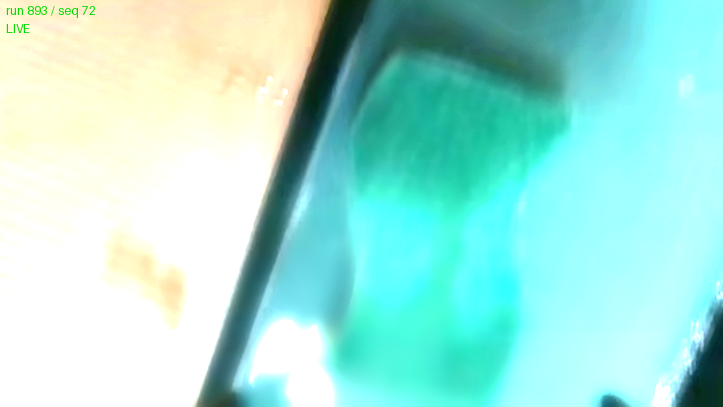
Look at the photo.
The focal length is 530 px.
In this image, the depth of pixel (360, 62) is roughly 19 cm.
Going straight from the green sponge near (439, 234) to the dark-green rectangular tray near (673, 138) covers 10 cm.
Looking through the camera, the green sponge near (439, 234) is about 18 cm away.
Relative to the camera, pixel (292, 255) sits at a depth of 20 cm.
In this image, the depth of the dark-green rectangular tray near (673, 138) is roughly 19 cm.
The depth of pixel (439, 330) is 19 cm.
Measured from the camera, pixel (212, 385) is 21 cm away.
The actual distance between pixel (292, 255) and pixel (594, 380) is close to 13 cm.
